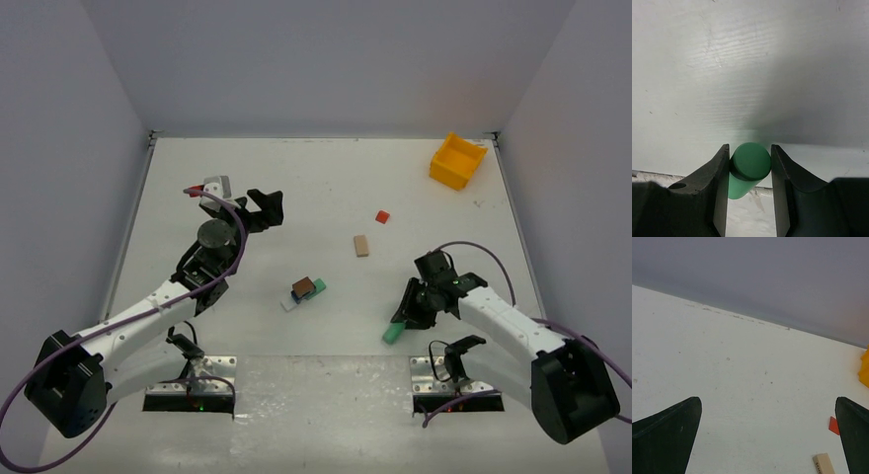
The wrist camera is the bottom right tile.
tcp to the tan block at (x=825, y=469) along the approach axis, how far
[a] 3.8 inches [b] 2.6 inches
b

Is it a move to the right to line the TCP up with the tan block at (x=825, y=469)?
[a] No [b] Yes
b

